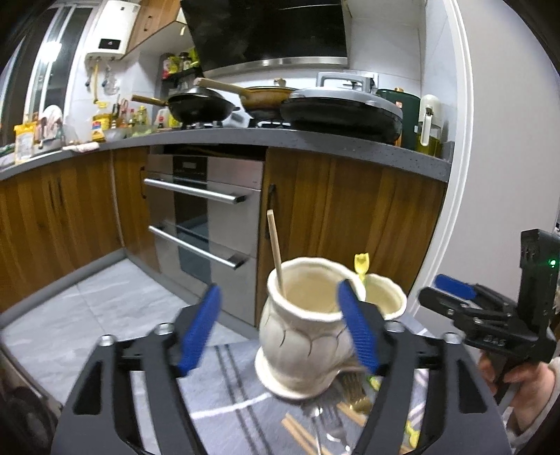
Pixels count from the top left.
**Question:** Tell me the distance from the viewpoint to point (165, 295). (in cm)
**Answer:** 100.8 cm from the camera.

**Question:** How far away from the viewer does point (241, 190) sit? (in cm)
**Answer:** Maybe 59.2 cm.

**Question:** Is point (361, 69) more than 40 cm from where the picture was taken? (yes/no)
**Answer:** Yes.

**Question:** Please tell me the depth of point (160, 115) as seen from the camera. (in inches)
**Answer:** Around 48.7 in.

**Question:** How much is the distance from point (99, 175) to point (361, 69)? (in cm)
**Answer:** 151.2 cm

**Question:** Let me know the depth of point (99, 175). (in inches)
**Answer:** Roughly 35.1 in from the viewpoint.

